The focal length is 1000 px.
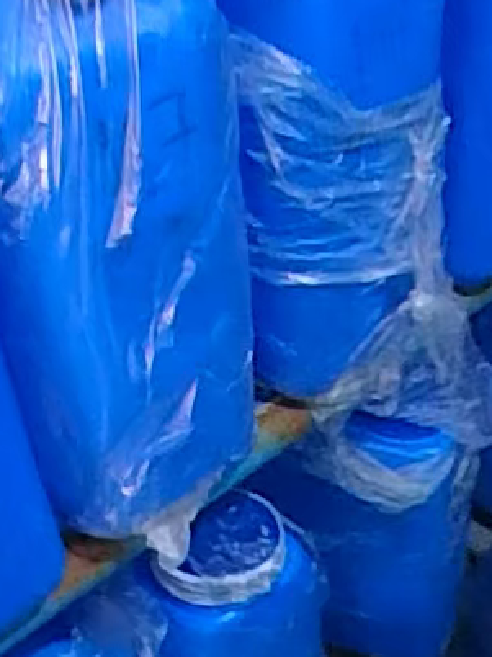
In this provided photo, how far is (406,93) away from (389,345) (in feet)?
0.677

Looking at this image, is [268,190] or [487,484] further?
[487,484]

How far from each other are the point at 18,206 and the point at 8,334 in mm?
89

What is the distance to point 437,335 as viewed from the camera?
0.798m

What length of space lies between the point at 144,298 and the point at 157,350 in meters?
0.038

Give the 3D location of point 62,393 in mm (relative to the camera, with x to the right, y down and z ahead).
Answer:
(-110, 39, 602)

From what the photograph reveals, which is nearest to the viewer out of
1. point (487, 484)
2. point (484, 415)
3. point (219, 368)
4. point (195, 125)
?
point (195, 125)

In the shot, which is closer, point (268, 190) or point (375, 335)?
point (268, 190)

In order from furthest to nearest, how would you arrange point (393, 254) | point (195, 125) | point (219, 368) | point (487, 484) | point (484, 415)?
point (487, 484)
point (484, 415)
point (393, 254)
point (219, 368)
point (195, 125)

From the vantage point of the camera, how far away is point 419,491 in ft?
3.274

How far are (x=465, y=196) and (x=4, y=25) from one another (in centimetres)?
41.7

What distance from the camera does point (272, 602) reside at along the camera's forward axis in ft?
2.798

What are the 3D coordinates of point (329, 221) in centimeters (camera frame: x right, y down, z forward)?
(5.8, -7.4, 70.5)

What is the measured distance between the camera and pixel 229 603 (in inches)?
33.42

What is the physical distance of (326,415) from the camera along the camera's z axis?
84.2 cm

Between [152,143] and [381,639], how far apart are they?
2.724ft

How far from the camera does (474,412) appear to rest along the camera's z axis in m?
0.846

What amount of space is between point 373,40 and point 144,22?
6.26 inches

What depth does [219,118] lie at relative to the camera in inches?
23.68

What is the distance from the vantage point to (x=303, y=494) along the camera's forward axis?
3.313 feet

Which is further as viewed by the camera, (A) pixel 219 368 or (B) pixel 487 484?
(B) pixel 487 484

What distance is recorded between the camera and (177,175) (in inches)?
21.94

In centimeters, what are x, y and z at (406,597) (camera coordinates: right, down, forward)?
(17.9, 30.0, 109.1)
